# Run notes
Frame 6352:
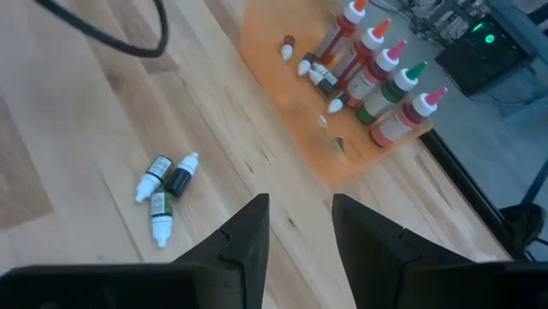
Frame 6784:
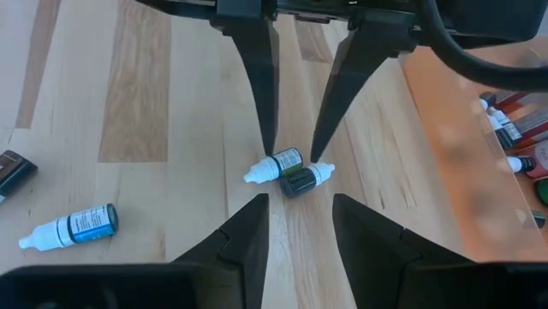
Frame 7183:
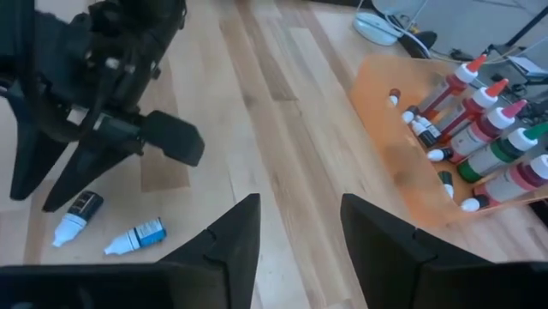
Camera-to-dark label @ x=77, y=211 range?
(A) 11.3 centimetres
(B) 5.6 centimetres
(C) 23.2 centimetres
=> C
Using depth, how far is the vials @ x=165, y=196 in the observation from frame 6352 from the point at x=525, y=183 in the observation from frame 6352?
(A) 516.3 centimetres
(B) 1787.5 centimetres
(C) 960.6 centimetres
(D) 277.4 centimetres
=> D
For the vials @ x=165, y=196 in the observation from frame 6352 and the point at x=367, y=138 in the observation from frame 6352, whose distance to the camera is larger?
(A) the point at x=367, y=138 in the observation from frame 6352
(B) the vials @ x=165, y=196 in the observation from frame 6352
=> A
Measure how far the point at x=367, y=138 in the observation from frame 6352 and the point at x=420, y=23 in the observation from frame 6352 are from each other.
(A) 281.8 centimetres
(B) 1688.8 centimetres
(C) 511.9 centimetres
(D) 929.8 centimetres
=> A
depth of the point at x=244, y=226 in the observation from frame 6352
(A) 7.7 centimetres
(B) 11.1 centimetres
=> A
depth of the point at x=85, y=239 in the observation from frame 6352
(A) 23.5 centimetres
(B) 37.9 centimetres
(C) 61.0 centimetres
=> A
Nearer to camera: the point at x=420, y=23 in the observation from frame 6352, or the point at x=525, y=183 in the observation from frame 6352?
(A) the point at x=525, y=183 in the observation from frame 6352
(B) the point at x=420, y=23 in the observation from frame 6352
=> A
